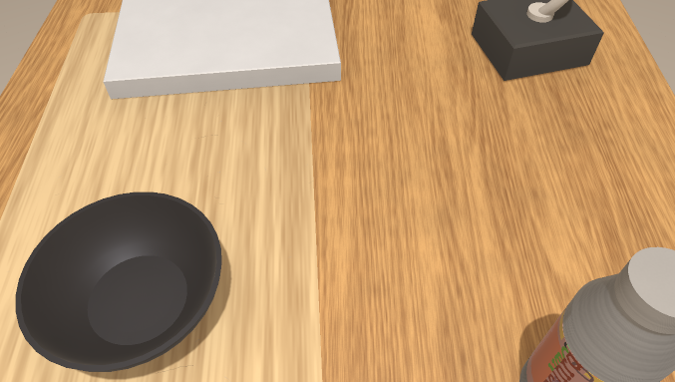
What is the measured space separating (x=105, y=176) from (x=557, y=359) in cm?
32.3

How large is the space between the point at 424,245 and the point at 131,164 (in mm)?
225

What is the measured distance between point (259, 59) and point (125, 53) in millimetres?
116

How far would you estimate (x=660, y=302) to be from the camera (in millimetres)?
199

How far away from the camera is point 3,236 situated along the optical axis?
14.38 inches

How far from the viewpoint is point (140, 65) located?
0.45 meters

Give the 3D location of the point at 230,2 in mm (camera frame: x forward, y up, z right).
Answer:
(501, 177, -100)

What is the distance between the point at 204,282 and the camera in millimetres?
328

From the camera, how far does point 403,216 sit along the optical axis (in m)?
0.38

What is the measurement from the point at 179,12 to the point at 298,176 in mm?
214

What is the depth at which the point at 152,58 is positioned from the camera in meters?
0.45

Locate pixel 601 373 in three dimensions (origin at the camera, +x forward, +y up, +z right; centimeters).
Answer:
(23.0, -7.6, 11.0)

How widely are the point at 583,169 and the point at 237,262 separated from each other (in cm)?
26.0

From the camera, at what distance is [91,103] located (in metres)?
0.45

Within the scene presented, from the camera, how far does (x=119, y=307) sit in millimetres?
329

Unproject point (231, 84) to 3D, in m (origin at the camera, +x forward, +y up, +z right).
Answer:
(0.451, 0.090, -0.089)

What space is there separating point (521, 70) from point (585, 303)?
0.27m

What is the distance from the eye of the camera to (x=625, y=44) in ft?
1.62
